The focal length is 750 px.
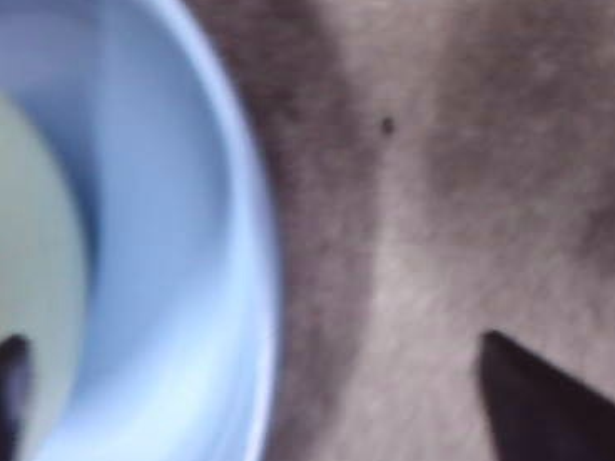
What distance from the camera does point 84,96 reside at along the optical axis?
200mm

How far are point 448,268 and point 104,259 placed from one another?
9.3 centimetres

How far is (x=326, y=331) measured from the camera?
174mm

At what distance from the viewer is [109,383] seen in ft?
0.664

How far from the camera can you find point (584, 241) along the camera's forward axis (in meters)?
0.147

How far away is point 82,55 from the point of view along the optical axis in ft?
0.651

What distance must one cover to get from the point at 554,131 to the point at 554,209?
0.015 metres

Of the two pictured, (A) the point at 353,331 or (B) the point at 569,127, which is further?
(A) the point at 353,331

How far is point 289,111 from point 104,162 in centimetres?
5.8

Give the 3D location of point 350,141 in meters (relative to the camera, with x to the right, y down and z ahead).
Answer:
(0.009, -0.020, 0.166)

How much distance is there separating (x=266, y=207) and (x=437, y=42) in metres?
0.051

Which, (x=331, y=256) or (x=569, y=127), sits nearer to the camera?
(x=569, y=127)

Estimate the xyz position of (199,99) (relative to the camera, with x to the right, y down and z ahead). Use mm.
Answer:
(-25, -31, 173)

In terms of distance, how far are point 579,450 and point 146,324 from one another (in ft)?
0.409

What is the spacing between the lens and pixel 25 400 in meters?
0.121

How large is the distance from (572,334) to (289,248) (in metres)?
0.062

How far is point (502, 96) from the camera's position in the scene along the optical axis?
0.493ft

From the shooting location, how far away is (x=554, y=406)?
9.9 centimetres

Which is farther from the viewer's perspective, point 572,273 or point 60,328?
point 60,328

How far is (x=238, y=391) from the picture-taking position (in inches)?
7.07

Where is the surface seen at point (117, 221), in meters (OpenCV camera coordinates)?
(-0.050, -0.002, 0.197)
